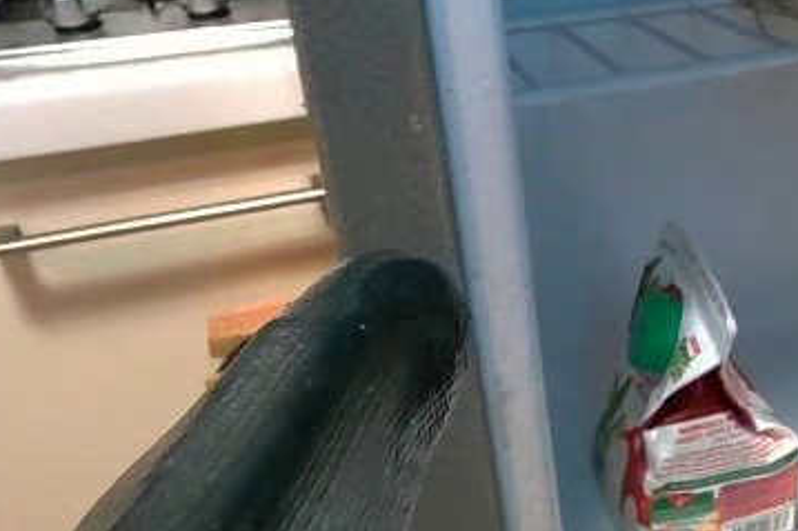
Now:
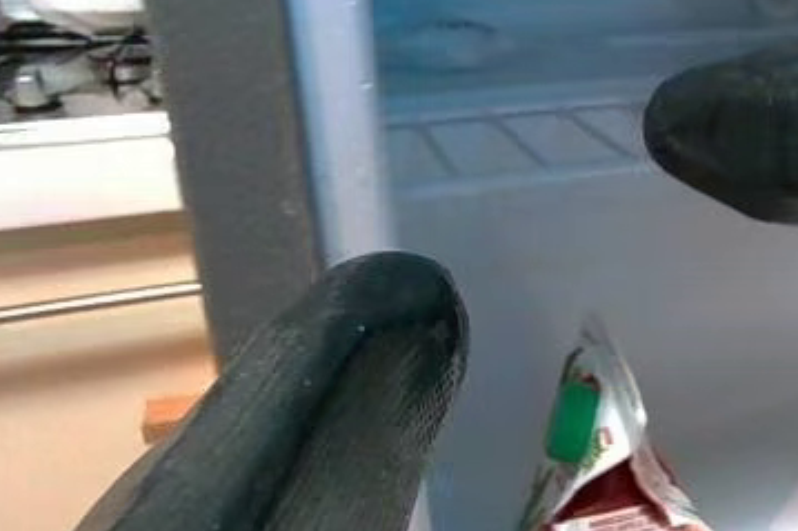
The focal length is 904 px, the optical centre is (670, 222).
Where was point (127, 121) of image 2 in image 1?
[173, 38]
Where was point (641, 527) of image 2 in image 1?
[728, 433]
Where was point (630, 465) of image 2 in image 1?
[718, 373]
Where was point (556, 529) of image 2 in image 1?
[646, 436]
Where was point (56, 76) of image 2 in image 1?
out of view
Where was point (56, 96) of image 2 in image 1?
[96, 15]
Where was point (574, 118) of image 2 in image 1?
[640, 25]
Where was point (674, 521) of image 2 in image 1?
[759, 425]
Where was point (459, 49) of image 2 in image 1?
out of view
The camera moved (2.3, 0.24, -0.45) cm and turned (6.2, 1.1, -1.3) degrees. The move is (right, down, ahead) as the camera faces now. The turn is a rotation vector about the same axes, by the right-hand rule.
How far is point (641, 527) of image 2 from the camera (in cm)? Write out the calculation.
Same point in image 1: (728, 433)
Lens distortion: small
Corrected for the turn = (728, 433) rotated by (-6.2, -1.1, 1.3) degrees = (706, 540)
Parallax in x = 706 - 641 = 65 px
Pixels from centre = 706 - 670 = 36 px
Depth = (focal length * move right - pixels from centre * move ahead) / parallax = (904 * 2.3 - 36 * (-0.45)) / 65 = (2079.2 - (-16.2)) / 65 = 2095.4 / 65 = 32.2 cm
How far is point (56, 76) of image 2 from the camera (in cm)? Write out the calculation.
Same point in image 1: out of view, so can't triangulate
Estimated depth: about 65.4 cm
